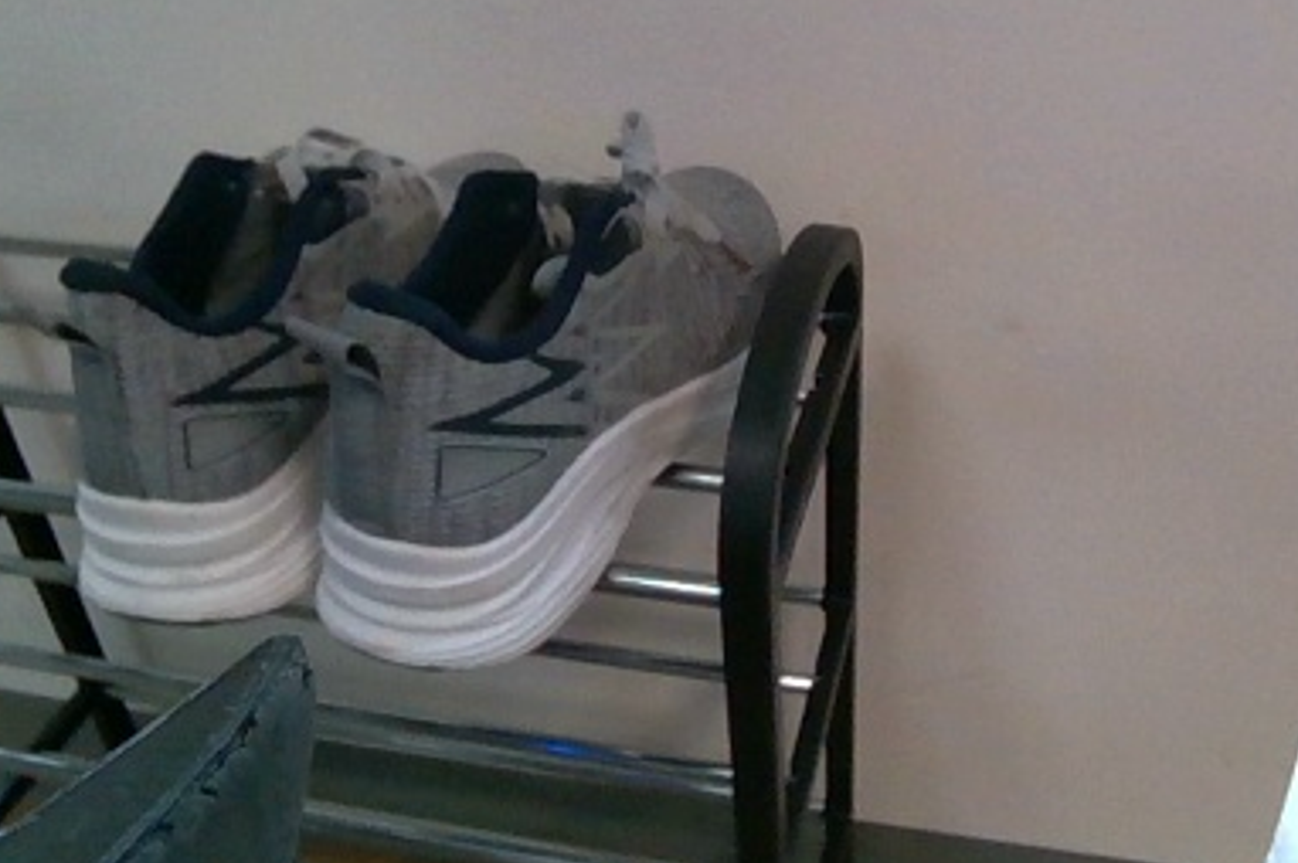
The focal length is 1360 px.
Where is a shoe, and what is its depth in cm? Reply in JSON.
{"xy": [518, 385], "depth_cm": 38.0}
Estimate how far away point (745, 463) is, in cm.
42.2
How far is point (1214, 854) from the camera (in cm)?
78.9
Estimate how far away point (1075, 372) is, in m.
0.615
